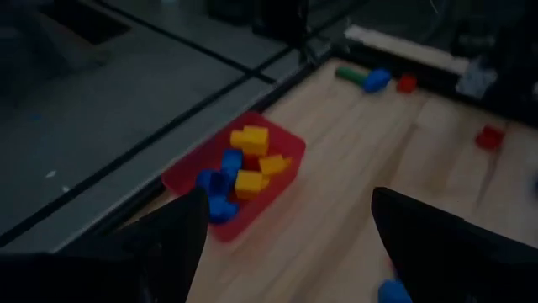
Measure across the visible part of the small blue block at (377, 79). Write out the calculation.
Real size: about 6.7 cm
Endpoints: (366, 91), (387, 70)
Size in pixels = sqrt((387 - 366)^2 + (91 - 70)^2) = 30 px
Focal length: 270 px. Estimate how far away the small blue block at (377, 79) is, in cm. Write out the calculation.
Distance = focal length * real size / size in pixels = 270 * 6.7 / 30 = 60.3 cm
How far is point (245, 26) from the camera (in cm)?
280.3
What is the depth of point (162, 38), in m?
2.698
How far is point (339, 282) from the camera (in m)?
0.336
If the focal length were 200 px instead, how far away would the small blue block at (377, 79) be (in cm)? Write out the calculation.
Distance = focal length * real size / size in pixels = 200 * 6.7 / 30 = 44.7 cm
